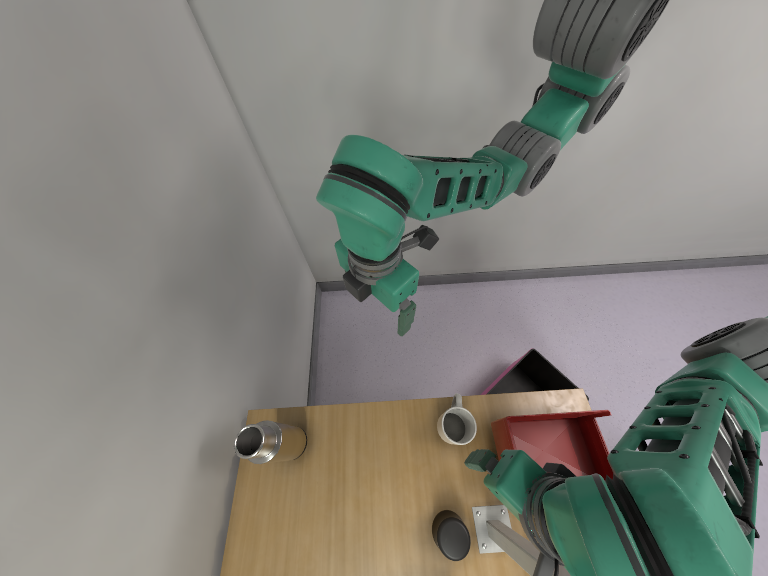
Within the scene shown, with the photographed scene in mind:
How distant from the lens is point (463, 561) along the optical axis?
59.7 cm

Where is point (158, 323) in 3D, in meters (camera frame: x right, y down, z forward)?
(-0.405, 0.064, 0.499)

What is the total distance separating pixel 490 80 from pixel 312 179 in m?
0.668

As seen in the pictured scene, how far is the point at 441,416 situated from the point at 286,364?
27.33 inches

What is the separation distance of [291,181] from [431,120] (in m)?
0.555

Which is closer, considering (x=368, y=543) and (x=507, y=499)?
(x=507, y=499)

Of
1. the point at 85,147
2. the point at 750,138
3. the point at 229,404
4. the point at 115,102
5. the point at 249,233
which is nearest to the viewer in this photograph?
the point at 85,147

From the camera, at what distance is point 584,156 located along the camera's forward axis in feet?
3.449

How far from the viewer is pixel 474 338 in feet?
5.311

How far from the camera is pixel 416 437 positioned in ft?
2.346

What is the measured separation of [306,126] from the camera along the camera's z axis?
895mm

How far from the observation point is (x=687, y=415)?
0.265m

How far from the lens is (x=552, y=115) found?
466mm

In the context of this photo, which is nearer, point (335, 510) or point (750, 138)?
point (335, 510)

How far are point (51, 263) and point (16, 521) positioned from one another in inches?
11.17

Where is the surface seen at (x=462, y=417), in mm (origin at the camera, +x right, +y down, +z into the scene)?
(202, 333, 714)

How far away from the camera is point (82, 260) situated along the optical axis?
14.90 inches

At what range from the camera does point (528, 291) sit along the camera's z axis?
1.764m

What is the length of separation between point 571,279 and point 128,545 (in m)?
2.159

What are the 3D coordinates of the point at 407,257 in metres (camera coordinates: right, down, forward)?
(0.131, -0.170, 1.549)

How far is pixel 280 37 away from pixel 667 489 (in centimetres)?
101.6

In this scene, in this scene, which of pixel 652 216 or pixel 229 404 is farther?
pixel 652 216

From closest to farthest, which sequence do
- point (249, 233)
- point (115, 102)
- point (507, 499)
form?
1. point (507, 499)
2. point (115, 102)
3. point (249, 233)
